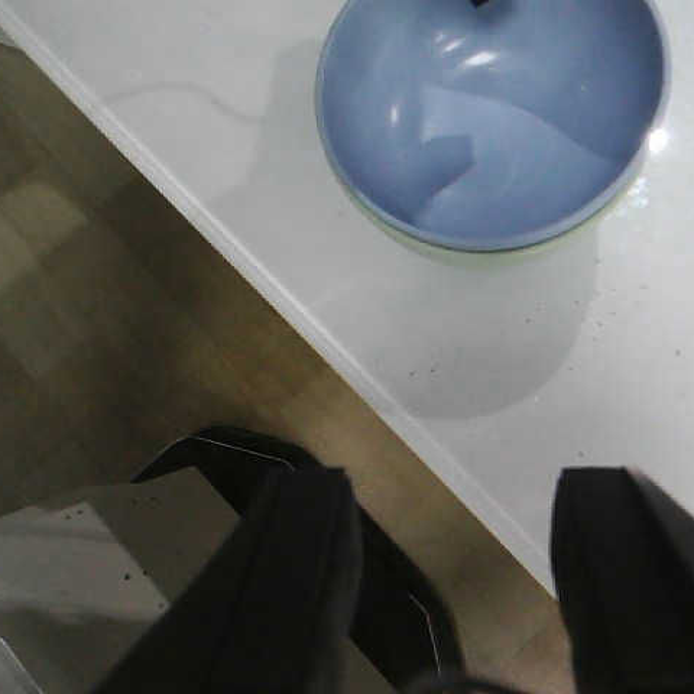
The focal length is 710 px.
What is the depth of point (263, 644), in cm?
7.4
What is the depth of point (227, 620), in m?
0.08
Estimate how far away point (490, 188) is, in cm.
32.5
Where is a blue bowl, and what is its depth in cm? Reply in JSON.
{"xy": [489, 123], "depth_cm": 33.1}
